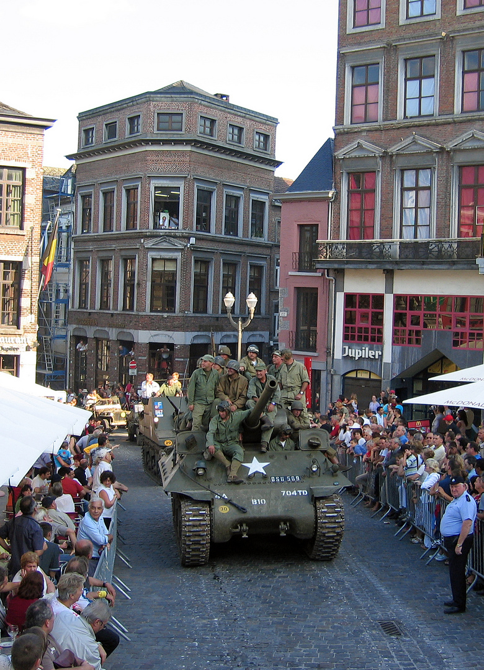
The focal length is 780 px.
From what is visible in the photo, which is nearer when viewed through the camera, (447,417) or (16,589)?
(16,589)

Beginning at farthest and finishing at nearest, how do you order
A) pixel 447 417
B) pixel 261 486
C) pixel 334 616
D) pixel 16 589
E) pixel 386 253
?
1. pixel 386 253
2. pixel 447 417
3. pixel 261 486
4. pixel 334 616
5. pixel 16 589

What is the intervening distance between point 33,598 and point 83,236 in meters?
36.0

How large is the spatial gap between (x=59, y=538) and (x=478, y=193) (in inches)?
800

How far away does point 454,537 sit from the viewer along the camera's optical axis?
31.8ft

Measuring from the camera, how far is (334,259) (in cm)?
2842

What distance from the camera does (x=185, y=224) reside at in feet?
122

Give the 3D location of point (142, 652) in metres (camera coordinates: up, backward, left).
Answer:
(-3.41, -8.31, 1.07)

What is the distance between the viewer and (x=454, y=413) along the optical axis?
22203mm

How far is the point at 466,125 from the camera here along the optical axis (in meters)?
26.4

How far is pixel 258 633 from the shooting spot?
348 inches

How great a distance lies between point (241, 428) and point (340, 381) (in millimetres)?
17170

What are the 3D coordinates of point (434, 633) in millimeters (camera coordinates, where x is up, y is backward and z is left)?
(-3412, -8883, -2205)

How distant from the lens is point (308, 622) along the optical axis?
9188mm

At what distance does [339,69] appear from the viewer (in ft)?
94.8

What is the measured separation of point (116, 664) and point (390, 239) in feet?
70.6

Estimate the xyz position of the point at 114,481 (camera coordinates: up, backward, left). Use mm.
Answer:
(-2261, -11961, 1965)

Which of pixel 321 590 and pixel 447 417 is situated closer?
pixel 321 590

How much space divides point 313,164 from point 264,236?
35.0 feet

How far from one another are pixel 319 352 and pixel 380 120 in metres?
9.01

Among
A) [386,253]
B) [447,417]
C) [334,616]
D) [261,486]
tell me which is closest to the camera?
[334,616]

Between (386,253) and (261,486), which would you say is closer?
(261,486)

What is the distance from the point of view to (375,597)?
10148 mm
